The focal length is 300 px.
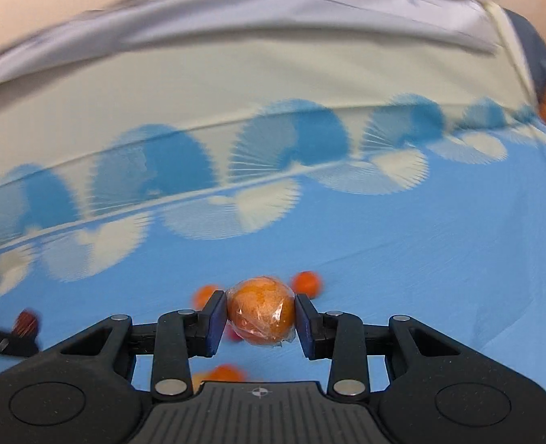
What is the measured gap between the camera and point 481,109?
67.8cm

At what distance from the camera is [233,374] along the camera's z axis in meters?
0.27

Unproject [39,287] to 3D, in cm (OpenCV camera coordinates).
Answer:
(-45.5, 12.6, 45.1)

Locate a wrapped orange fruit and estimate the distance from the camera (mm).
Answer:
(262, 313), 130 mm

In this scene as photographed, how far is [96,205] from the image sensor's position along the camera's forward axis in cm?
56.2

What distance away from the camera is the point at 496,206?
44.2 cm

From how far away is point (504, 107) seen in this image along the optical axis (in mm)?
701

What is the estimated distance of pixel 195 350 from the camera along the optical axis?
92 millimetres

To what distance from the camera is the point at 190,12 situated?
47.1 cm

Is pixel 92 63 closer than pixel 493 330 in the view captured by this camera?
No

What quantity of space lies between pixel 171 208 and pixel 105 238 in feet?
0.50

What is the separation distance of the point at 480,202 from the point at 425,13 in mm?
508

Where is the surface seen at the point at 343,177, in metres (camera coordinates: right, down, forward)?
(0.142, -0.091, 0.601)

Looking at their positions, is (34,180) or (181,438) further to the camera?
(34,180)

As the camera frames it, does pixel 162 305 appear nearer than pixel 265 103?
Yes

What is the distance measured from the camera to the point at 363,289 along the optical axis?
36.4 cm

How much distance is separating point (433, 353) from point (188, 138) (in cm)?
57.8

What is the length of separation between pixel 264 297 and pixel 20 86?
68.6 cm
